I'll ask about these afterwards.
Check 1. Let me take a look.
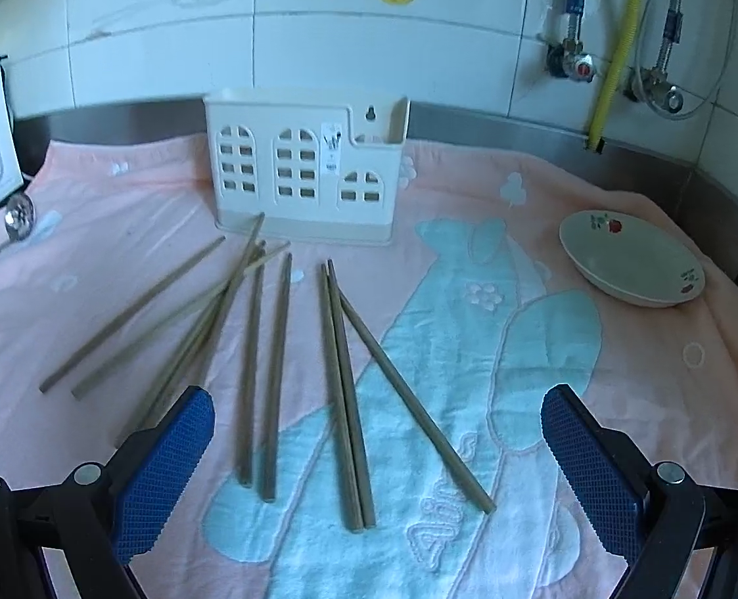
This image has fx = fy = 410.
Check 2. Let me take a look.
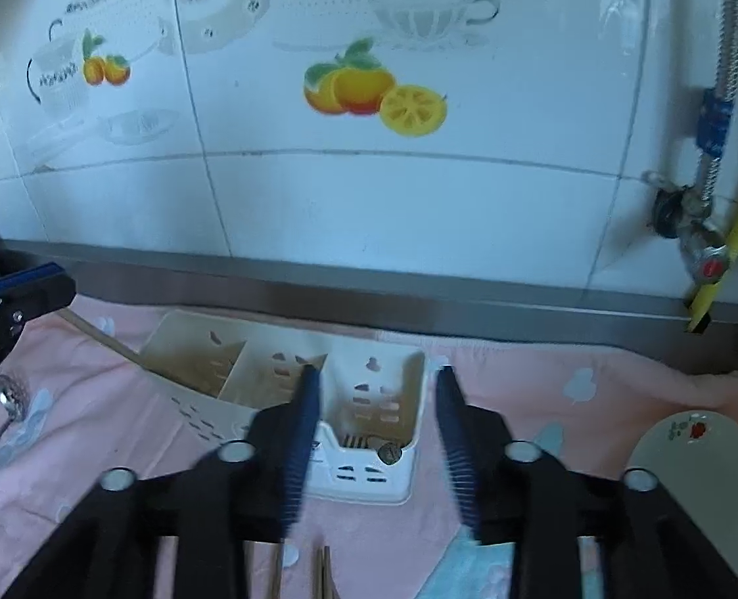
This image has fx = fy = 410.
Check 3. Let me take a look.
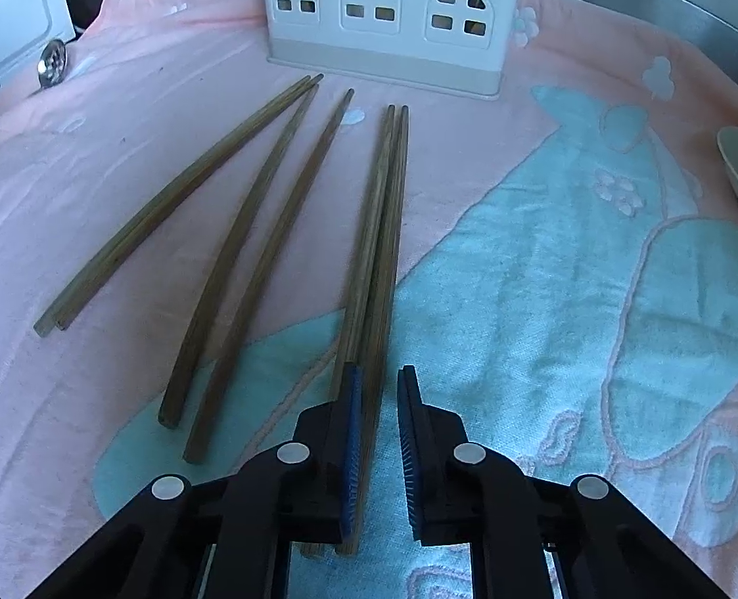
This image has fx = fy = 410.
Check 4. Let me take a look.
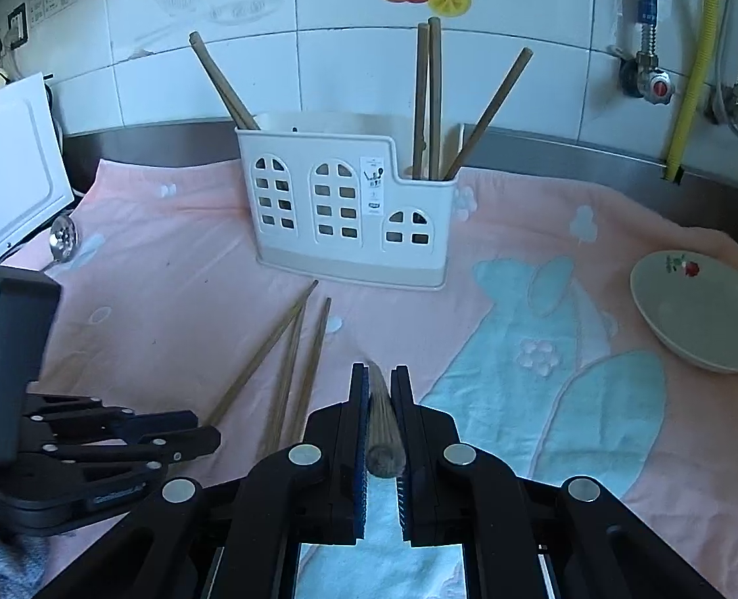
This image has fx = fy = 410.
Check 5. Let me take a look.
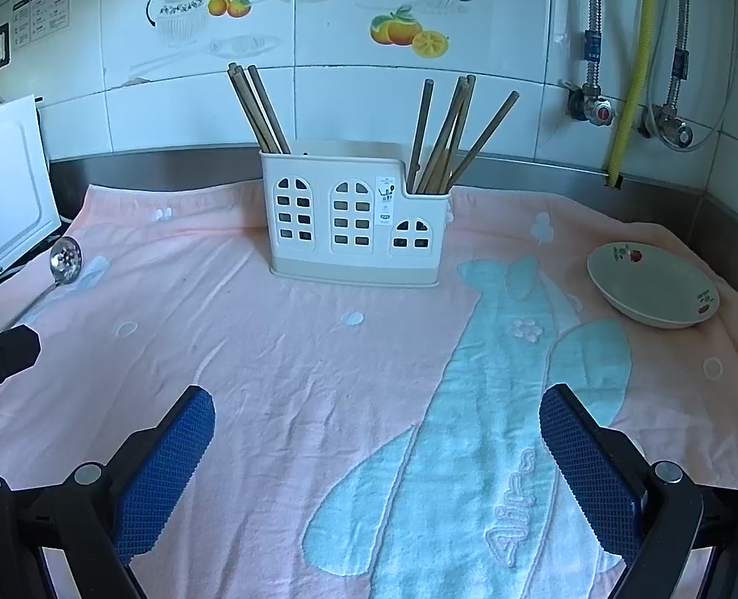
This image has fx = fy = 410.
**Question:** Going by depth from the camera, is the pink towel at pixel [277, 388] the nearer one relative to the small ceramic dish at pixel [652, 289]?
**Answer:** yes

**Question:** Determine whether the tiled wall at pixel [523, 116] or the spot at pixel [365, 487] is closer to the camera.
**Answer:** the spot at pixel [365, 487]

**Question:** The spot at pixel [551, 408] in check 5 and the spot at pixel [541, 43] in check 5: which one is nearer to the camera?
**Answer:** the spot at pixel [551, 408] in check 5

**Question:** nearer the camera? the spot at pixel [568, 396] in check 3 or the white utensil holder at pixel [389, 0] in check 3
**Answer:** the spot at pixel [568, 396] in check 3

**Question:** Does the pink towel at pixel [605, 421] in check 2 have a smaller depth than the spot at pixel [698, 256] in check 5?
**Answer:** yes

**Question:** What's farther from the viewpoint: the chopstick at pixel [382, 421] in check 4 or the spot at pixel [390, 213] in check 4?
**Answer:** the spot at pixel [390, 213] in check 4

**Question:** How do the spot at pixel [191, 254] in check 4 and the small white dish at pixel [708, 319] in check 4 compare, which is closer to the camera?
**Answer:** the small white dish at pixel [708, 319] in check 4

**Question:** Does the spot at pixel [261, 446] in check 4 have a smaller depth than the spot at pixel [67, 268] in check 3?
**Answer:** no

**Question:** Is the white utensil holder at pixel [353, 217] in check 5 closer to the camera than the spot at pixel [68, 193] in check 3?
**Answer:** no

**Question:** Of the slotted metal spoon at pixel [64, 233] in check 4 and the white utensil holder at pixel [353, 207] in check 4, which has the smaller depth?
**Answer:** the white utensil holder

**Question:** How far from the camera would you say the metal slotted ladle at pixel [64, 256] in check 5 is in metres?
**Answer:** roughly 0.426 meters

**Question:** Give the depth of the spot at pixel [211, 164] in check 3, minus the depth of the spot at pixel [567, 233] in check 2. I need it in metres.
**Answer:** -0.085 meters

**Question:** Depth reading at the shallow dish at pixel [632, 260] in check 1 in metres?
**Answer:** roughly 0.403 meters

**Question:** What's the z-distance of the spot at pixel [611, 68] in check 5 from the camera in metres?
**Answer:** roughly 0.406 meters

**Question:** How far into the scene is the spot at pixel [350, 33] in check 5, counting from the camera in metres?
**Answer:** roughly 0.430 meters

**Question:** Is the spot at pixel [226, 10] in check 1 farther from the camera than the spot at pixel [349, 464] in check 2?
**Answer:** yes

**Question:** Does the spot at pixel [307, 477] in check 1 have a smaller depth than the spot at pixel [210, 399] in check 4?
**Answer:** yes

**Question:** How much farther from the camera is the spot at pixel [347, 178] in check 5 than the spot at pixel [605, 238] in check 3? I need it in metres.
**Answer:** 0.199 meters

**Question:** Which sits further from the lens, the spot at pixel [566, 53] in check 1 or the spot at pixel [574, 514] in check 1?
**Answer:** the spot at pixel [566, 53] in check 1

